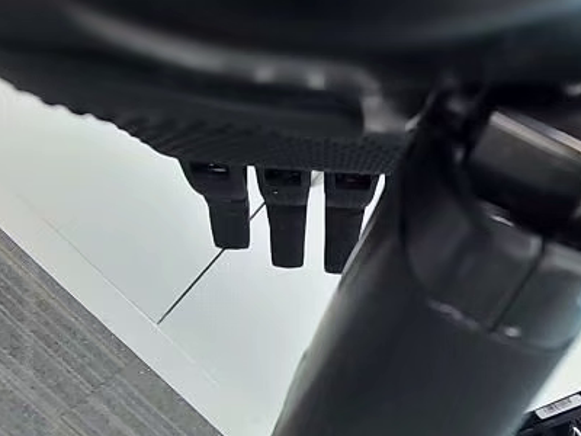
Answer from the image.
Is the spot at (93, 332) farther from the camera than the spot at (342, 282), or is it the other way around?
A. the spot at (342, 282)
B. the spot at (93, 332)
Answer:
B
What's the range from the camera to the spot at (47, 119)?
A. 1391 mm
B. 719 mm
Answer:
B
From where the camera sits, does the spot at (519, 413) lie nearer than the spot at (5, 212)?
A. Yes
B. No
Answer:
A
How far off is the spot at (93, 332) from the spot at (519, 413)?
A. 1630 mm
B. 852 mm
Answer:
B
Depth reading at the spot at (116, 404)?
A. 737 mm
B. 425 mm
Answer:
A
